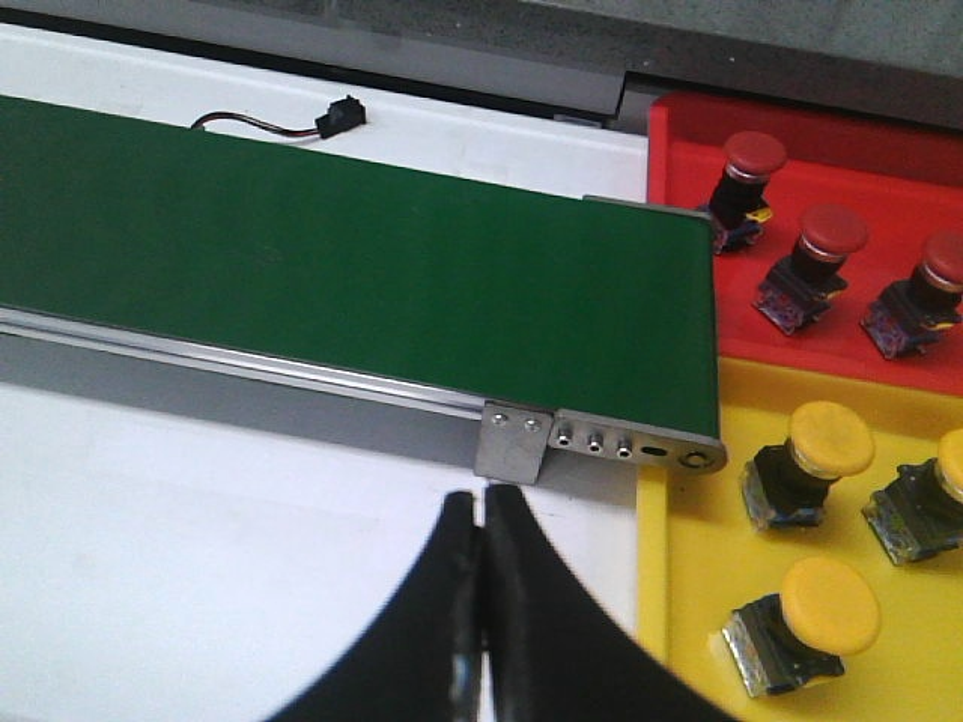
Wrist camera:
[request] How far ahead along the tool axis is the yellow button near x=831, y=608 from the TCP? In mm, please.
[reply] The approach-axis offset between the TCP and the yellow button near x=831, y=608 is 136 mm.
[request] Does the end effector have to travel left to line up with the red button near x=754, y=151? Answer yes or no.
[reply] No.
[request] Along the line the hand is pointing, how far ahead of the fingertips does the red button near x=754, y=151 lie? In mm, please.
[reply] The approach-axis offset between the TCP and the red button near x=754, y=151 is 377 mm.
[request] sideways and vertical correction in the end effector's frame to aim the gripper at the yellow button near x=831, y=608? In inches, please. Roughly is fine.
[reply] To line the gripper up with the yellow button near x=831, y=608 in its own frame, it should move 5 in to the right and 5 in down.
